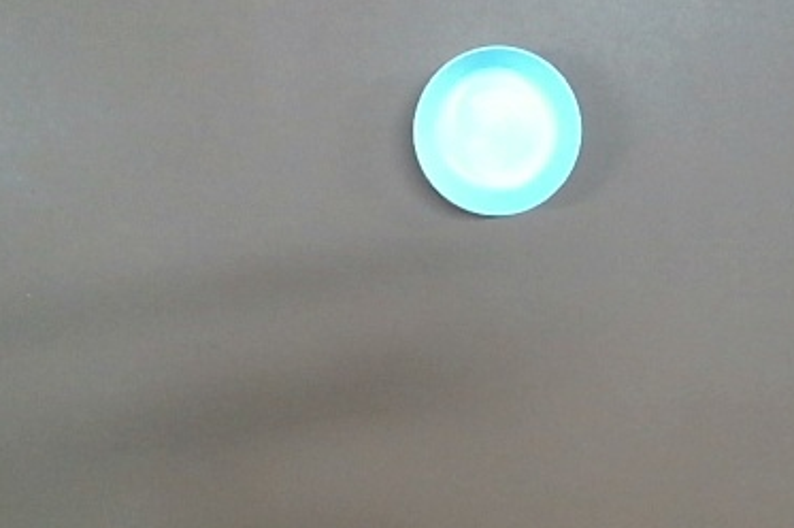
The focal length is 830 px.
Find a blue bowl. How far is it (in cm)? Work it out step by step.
Position in the image: (497, 130)
Edge pixels: (411, 130), (582, 130)
Apparent size = 582 - 411 = 171 px
True size ≈ 12.5 cm
Depth = focal length · true size / apparent size = 830 · 12.5 / 171 = 60.7 cm
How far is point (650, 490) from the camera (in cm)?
68.1
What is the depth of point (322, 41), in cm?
61.7
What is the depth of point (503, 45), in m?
0.618
